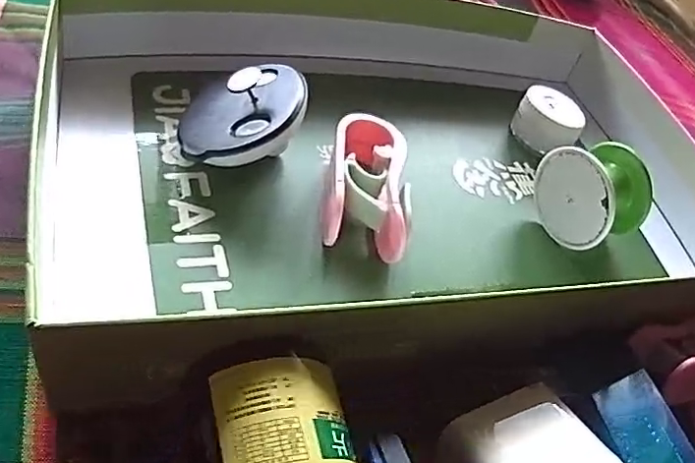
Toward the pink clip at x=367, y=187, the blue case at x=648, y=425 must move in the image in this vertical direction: up.
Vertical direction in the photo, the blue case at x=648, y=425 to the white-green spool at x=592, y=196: up.
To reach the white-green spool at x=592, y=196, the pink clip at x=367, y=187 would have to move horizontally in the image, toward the right.
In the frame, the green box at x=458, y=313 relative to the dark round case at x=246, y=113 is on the right.
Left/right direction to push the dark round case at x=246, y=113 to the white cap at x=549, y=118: right.
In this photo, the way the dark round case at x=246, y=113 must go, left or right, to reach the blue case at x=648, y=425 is right.
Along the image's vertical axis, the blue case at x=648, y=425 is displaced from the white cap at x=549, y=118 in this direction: down.
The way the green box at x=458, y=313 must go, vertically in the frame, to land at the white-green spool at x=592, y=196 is up.
